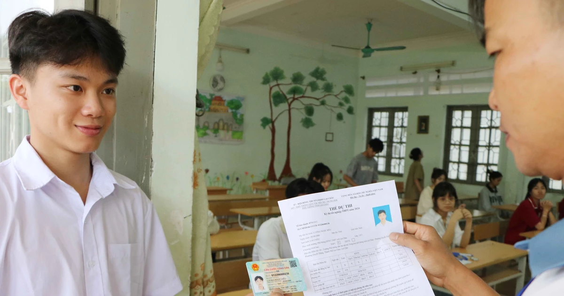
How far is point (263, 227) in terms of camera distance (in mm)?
2771

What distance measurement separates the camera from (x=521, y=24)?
0.50 metres

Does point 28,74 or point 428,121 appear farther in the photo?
point 428,121

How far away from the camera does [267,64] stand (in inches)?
304

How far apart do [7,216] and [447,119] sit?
319 inches

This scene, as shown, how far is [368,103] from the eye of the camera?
9094 mm

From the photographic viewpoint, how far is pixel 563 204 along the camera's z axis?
5.73 meters

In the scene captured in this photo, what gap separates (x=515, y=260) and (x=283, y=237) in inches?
132

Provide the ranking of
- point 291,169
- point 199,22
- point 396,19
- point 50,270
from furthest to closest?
point 291,169, point 396,19, point 199,22, point 50,270

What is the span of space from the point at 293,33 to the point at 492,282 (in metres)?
5.79

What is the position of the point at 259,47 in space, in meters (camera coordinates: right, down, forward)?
(-0.42, -1.86, 7.60)

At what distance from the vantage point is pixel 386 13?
6551mm

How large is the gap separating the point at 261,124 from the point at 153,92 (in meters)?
6.29

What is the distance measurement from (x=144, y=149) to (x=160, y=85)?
9.0 inches

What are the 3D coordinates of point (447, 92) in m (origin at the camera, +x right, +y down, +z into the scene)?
(3.21, -1.07, 7.95)

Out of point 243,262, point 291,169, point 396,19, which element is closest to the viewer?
point 243,262

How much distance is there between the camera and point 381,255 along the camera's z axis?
941 mm

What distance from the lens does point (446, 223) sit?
3861 millimetres

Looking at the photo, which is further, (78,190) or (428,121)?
(428,121)

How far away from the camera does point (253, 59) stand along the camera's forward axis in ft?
24.7

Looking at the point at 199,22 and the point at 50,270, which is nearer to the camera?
the point at 50,270

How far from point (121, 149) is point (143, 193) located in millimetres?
212

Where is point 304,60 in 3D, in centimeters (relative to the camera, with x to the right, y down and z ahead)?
(45, -176, 827)
